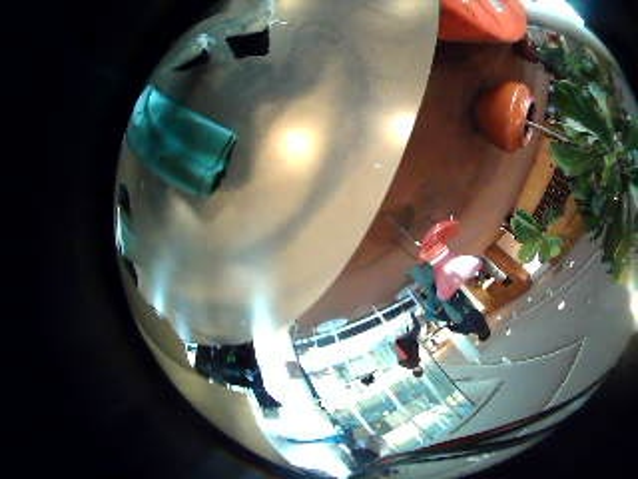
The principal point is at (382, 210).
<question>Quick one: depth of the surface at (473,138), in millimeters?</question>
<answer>1339mm</answer>
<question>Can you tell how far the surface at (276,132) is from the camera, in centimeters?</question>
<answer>6.4cm</answer>
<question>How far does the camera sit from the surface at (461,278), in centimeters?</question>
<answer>104.6cm</answer>
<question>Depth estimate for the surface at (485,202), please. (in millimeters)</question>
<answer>2538mm</answer>
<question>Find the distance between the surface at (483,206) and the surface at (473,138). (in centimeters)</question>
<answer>172.9cm</answer>
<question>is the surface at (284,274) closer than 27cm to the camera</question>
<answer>Yes</answer>
